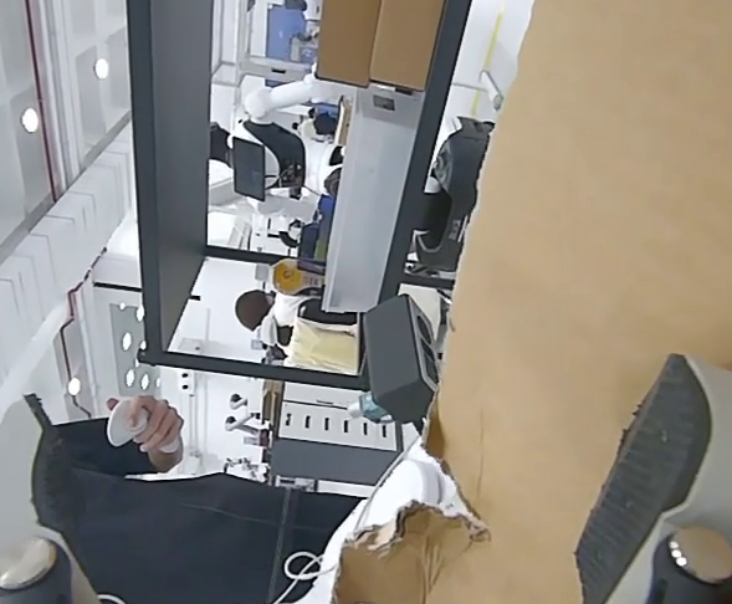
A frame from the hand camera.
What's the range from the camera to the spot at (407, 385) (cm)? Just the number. 30.6
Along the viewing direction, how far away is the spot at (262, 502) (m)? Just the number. 0.934
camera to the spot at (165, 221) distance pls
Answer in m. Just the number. 0.754
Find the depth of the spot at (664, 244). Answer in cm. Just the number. 12.1
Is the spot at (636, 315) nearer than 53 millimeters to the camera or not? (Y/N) N
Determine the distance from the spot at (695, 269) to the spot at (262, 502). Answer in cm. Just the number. 91.0
